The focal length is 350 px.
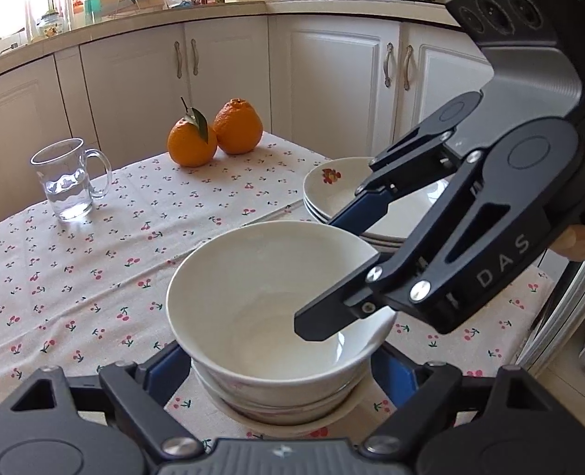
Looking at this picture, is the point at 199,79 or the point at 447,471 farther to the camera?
the point at 199,79

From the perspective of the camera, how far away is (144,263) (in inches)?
13.14

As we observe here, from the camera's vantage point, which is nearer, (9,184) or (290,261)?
(290,261)

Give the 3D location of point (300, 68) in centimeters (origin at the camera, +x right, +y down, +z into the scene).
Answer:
(3.4, -65.3, 121.8)

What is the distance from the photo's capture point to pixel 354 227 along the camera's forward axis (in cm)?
20.1

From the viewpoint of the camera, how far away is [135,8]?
114.8cm

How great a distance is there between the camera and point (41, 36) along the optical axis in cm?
94.1

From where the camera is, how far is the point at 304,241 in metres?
0.200

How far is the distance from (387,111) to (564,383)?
1.005m

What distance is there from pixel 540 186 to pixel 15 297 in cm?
43.2

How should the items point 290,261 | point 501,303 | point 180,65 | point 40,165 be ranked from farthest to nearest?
point 180,65 > point 40,165 > point 501,303 > point 290,261

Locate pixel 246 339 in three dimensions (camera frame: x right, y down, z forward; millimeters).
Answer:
(-26, 56, 185)

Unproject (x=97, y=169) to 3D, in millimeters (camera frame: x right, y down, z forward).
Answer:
(-680, -252, 1063)

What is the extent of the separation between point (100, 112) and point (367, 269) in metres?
1.169

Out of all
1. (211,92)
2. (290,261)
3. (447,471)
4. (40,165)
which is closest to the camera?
(447,471)

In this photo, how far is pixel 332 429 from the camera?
0.200 metres

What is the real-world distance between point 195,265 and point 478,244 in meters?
0.138

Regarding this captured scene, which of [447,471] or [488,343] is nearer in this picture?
[447,471]

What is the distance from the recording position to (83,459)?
43 mm

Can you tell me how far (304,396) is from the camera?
130mm

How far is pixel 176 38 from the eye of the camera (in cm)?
102.4

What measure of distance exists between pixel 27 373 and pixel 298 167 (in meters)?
0.440

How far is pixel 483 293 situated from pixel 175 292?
12.9 centimetres
